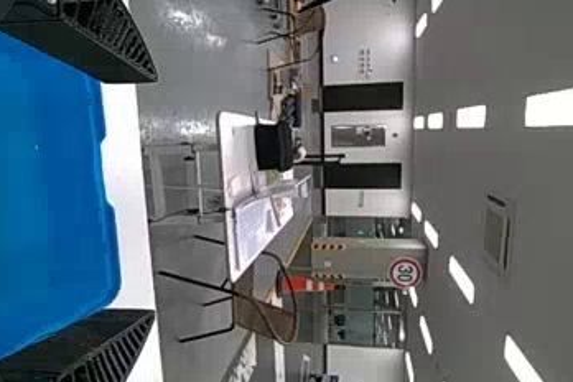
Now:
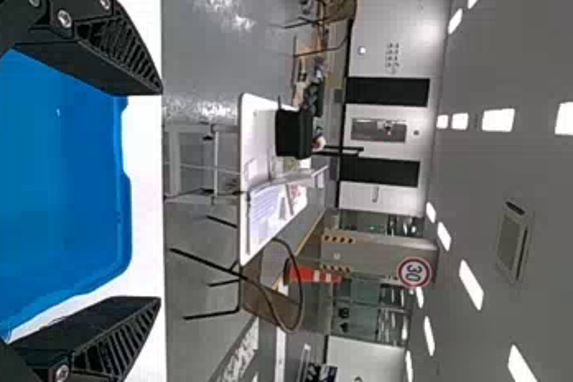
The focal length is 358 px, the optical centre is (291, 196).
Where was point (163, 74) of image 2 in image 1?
[139, 98]
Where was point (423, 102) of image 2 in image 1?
[399, 105]
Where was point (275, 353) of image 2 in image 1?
[274, 367]
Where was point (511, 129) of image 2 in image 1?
[484, 125]
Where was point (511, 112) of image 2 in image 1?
[482, 109]
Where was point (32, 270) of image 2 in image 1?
[21, 306]
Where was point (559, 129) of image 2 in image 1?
[528, 122]
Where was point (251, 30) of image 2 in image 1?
[223, 47]
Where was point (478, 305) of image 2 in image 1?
[470, 299]
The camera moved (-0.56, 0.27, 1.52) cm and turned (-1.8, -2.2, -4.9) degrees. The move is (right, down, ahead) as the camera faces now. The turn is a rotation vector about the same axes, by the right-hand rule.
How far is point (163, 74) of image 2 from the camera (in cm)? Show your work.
In image 1: (139, 98)
Lens distortion: small
Corrected for the turn = (139, 98) rotated by (1.8, 2.2, 4.9) degrees = (163, 75)
Disparity in y = 75 - 74 = 1 px, too small to triangulate
Estimated depth ≈ 193.5 cm
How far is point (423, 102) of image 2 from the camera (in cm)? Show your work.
In image 1: (399, 105)
Lens distortion: small
Corrected for the turn = (399, 105) rotated by (1.8, 2.2, 4.9) degrees = (423, 102)
Disparity in x = 423 - 423 = 0 px, too small to triangulate
Estimated depth ≈ 879.2 cm
